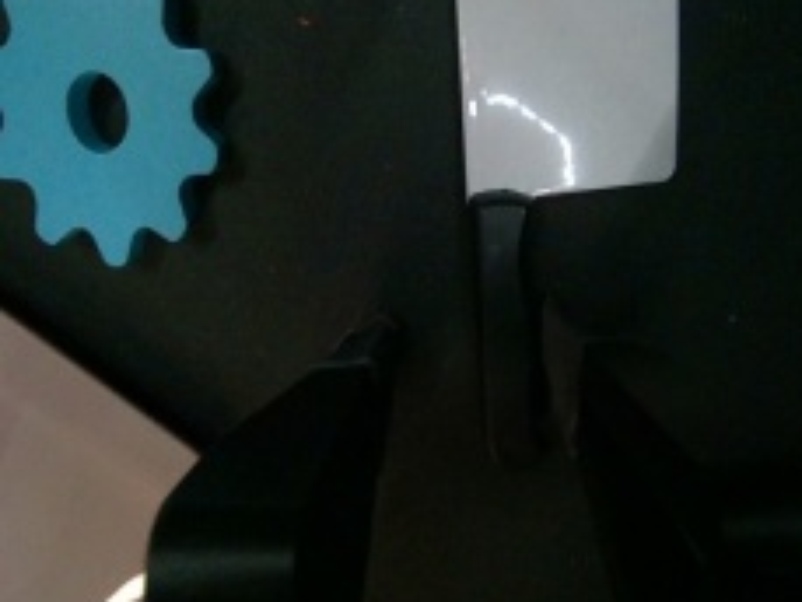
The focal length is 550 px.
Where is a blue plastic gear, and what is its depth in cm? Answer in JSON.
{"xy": [99, 99], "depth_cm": 13.2}
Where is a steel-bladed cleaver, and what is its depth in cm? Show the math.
Position in the image: (562, 1)
Opposite edges: (466, 142), (672, 133)
Size in pixels = sqrt((672 - 466)^2 + (142 - 133)^2) = 206 px
Actual size: about 5.3 cm
Depth = focal length * actual size / size in pixels = 550 * 5.3 / 206 = 14.2 cm
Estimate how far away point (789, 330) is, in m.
0.153
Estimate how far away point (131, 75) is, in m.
0.126
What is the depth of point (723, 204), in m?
0.146
